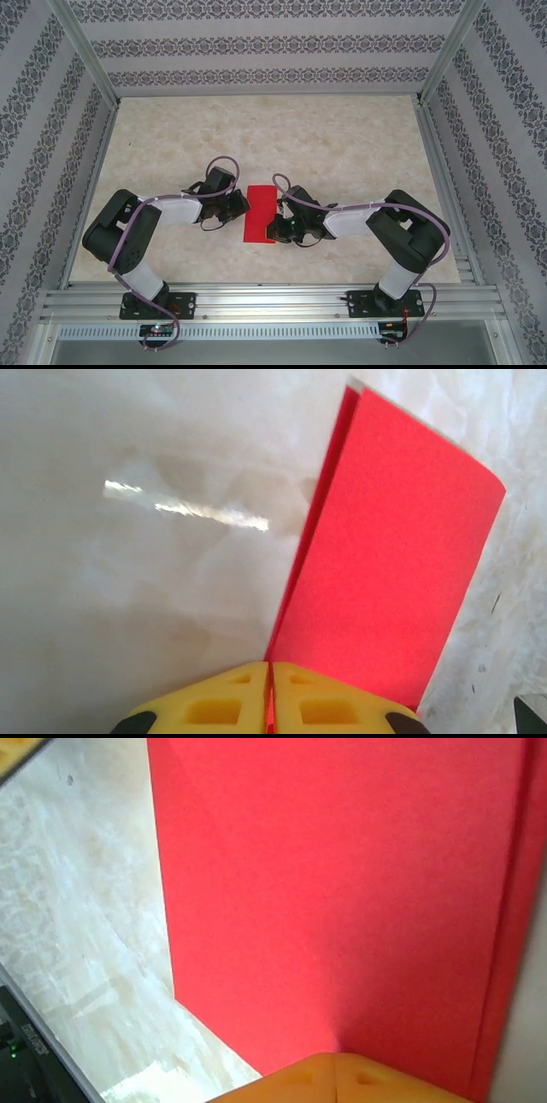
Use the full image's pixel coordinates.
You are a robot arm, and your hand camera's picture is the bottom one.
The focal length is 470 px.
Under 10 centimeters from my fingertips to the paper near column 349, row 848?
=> yes
